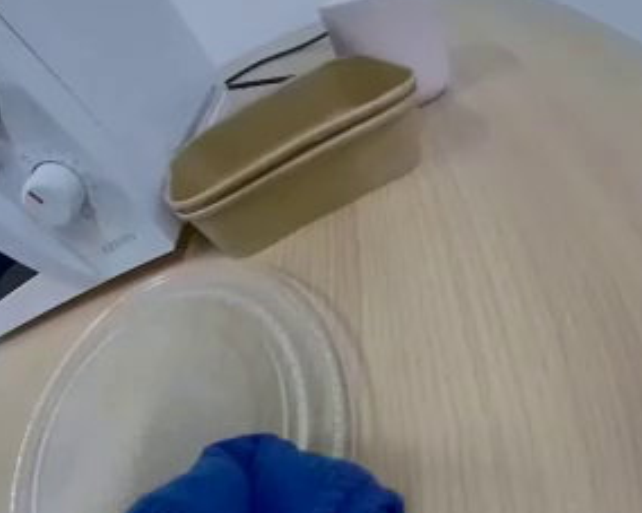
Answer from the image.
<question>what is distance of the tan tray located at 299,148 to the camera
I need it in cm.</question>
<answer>18.7 centimetres</answer>
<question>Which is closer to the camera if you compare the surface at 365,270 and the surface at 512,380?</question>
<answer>the surface at 512,380</answer>
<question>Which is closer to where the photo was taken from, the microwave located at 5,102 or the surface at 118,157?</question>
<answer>the microwave located at 5,102</answer>
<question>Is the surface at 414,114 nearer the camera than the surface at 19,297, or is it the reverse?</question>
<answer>the surface at 414,114</answer>
